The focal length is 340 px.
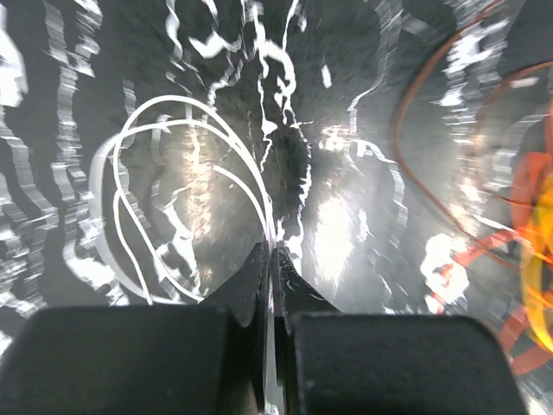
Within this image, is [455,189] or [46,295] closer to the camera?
[455,189]

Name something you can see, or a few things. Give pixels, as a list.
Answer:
- white cable [174,123]

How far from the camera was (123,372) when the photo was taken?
0.032 m

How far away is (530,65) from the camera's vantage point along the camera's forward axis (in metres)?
0.171

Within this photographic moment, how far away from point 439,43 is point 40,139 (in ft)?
0.723

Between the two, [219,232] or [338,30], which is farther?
[219,232]

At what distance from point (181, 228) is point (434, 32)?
0.566 feet

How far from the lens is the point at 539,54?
0.557 feet

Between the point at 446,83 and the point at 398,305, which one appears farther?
the point at 398,305

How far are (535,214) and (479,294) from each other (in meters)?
0.058

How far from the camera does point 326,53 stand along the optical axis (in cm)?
17.1

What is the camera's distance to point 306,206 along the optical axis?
195mm

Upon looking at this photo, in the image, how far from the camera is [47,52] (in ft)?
0.568

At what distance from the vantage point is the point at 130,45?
0.172m

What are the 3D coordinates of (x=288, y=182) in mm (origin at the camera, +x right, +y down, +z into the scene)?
(6, -16, 192)

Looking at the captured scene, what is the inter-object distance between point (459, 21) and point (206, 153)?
146 mm

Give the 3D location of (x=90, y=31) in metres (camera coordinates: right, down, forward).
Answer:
(-0.096, -0.091, 0.170)

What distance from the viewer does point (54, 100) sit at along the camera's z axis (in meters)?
0.180
